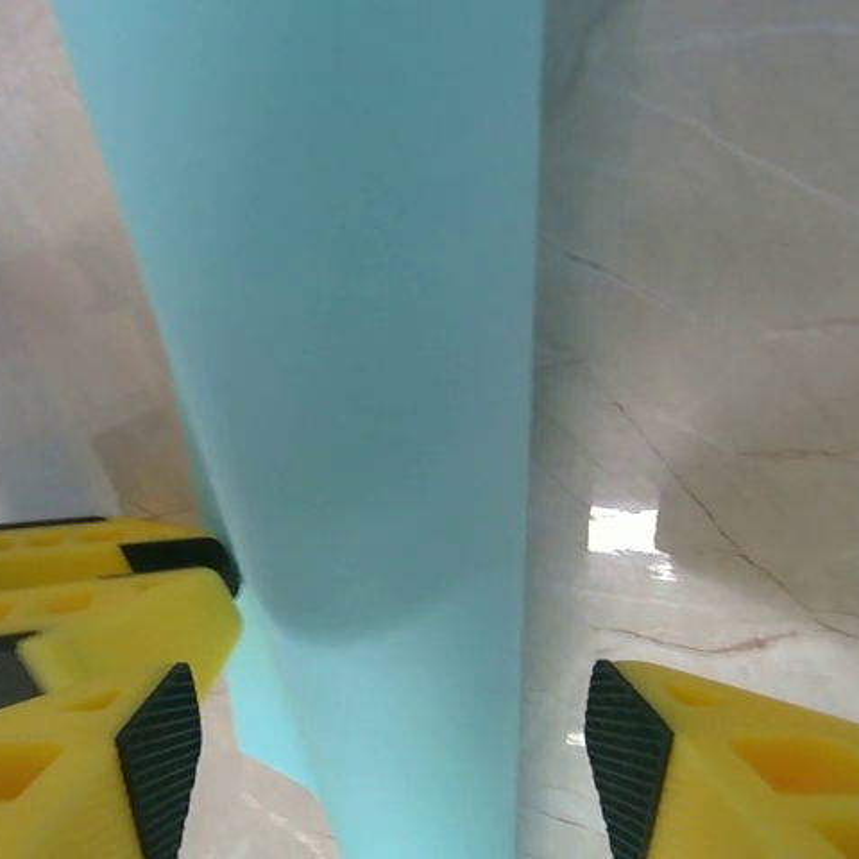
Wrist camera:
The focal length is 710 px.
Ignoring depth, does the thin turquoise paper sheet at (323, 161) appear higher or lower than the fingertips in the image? higher
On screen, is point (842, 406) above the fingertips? yes
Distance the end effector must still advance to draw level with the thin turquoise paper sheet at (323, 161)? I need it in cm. roughly 4.0 cm
